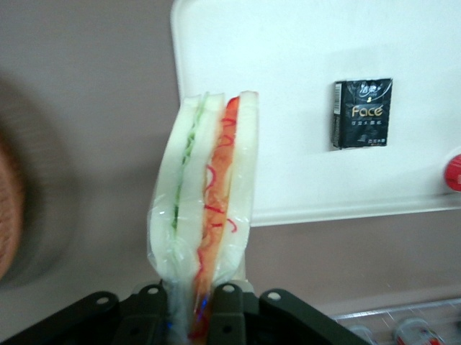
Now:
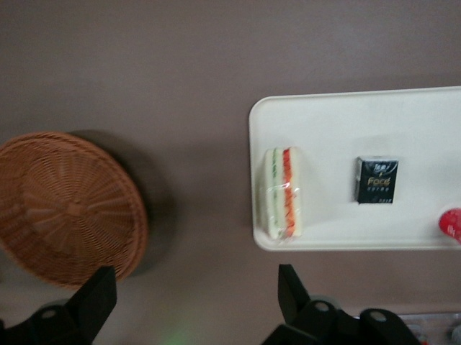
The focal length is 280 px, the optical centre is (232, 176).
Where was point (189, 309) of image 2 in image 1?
hidden
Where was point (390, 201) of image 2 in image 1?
[383, 142]
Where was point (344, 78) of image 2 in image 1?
out of view
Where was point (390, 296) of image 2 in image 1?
[385, 282]
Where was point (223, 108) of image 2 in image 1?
[133, 10]
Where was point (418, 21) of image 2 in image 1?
out of view
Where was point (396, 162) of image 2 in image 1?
[390, 81]
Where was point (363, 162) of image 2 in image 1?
[343, 84]
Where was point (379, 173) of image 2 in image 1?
[367, 99]
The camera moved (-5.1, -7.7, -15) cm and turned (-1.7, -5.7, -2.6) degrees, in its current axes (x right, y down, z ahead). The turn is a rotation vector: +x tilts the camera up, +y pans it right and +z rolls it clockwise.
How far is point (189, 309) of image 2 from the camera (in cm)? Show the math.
Match in image 1: hidden, so can't triangulate
Estimated depth ≈ 56.5 cm
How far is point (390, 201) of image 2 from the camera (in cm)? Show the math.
Match in image 1: (383, 142)
Lens distortion: small
Without the rotation = (383, 142) rotated by (1.7, 5.7, 2.6) degrees = (424, 139)
Shift in y = 139 − 201 = -62 px
Pixels from centre = 139 − 176 = -37 px
Depth = (focal length × move down − pixels from centre × move ahead) ÷ shift = (280 × (-7.7) − (-37) × (-15)) ÷ (-62) = (-2156 − 555) ÷ (-62) = -2711 ÷ (-62) = 43.7 cm
